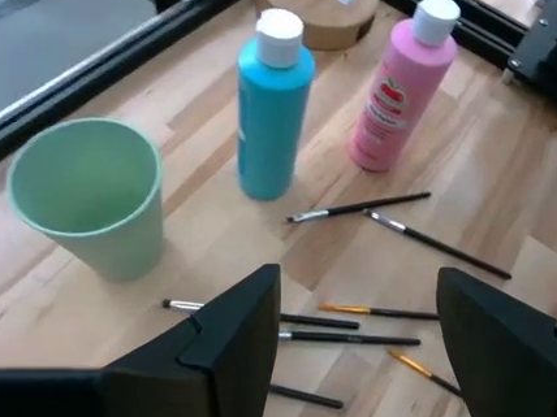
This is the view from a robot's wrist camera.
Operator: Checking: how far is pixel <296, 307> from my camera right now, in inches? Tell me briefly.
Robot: The camera is separated from pixel <296, 307> by 13.0 inches.
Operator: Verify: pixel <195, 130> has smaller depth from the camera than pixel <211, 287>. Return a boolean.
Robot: false
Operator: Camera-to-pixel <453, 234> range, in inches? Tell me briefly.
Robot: The z-distance from the camera to pixel <453, 234> is 14.7 inches.
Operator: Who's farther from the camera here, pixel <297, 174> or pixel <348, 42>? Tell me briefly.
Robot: Comparing how far pixel <297, 174> and pixel <348, 42> are from the camera, the farther is pixel <348, 42>.
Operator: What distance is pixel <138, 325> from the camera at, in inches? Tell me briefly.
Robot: Relative to the camera, pixel <138, 325> sits at a depth of 12.5 inches.
